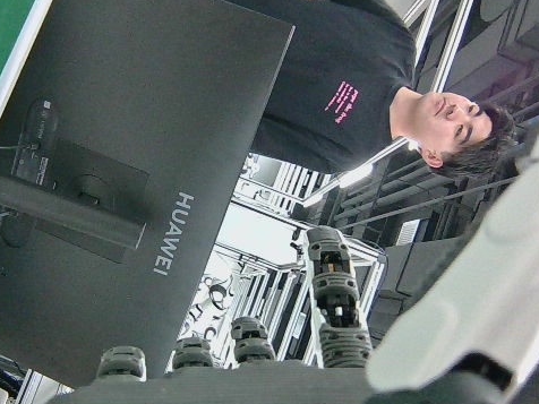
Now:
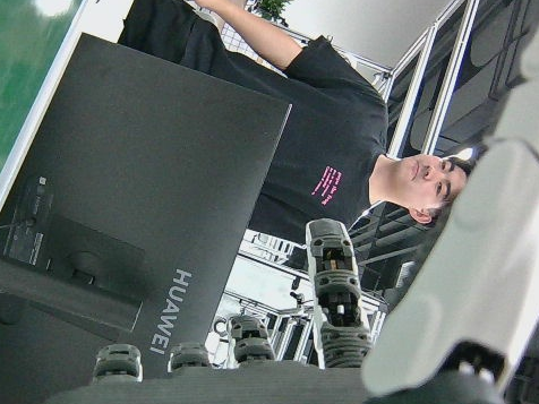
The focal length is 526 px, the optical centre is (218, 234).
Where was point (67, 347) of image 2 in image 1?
[73, 270]
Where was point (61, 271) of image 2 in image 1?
[67, 192]
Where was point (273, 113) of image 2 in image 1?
[277, 35]
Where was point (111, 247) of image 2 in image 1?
[115, 170]
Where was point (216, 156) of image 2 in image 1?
[219, 78]
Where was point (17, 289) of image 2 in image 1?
[24, 206]
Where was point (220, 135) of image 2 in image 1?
[222, 56]
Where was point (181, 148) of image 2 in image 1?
[184, 70]
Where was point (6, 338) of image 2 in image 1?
[13, 262]
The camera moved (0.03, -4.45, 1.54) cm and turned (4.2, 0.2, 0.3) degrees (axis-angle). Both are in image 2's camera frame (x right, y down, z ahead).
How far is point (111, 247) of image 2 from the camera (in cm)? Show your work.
Same point in image 1: (115, 170)
Lens distortion: small
Without the rotation = (115, 170) rotated by (-4.2, -0.2, -0.3) degrees = (114, 209)
Shift in y = 209 - 247 = -38 px
Pixels from centre = 209 - 234 = -25 px
Depth = (focal length · move down - pixels from centre · move ahead) / shift = (526 · (-4.45) - (-25) · 1.54) / (-38) = (-2340.7 - (-38.5)) / (-38) = -2302.2 / (-38) = 60.6 cm
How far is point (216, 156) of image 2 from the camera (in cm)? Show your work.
Same point in image 1: (219, 78)
Lens distortion: small
Without the rotation = (219, 78) rotated by (-4.2, -0.2, -0.3) degrees = (216, 119)
Shift in y = 119 - 156 = -37 px
Pixels from centre = 119 - 234 = -115 px
Depth = (focal length · move down - pixels from centre · move ahead) / shift = (526 · (-4.45) - (-115) · 1.54) / (-37) = (-2340.7 - (-177.1)) / (-37) = -2163.6 / (-37) = 58.5 cm
